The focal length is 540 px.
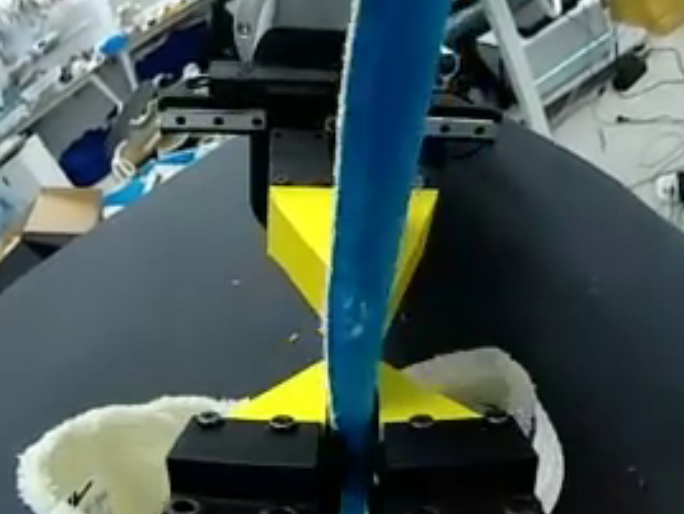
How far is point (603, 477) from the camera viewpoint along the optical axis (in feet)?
0.591

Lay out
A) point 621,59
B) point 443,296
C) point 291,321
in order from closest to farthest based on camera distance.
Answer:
point 443,296 < point 291,321 < point 621,59

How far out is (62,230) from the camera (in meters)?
1.293

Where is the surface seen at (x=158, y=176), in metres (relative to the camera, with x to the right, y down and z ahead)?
(-0.419, -0.174, 1.169)

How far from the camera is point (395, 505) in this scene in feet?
0.256

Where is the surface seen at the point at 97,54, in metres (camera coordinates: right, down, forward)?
(-2.020, -1.585, 3.847)

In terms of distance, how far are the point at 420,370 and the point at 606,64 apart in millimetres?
1828

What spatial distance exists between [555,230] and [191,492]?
258 mm

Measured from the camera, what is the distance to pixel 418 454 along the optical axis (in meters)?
0.082

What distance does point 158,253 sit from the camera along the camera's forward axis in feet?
1.702

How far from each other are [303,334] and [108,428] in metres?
0.182

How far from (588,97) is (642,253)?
5.559 ft

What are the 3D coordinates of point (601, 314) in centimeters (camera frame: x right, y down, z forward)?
(12.2, 3.1, 23.4)

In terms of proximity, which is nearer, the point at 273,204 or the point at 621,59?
the point at 273,204

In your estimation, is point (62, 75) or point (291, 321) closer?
point (291, 321)

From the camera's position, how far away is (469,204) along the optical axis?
0.343 meters

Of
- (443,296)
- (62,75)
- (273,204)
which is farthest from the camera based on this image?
(62,75)

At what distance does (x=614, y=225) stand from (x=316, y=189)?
0.634 ft

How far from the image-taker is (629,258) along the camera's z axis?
247 mm

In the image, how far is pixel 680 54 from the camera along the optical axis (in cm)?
158.1

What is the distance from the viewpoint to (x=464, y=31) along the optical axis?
193.5cm

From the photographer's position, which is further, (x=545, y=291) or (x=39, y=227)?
(x=39, y=227)

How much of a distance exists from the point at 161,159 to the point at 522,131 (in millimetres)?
1056
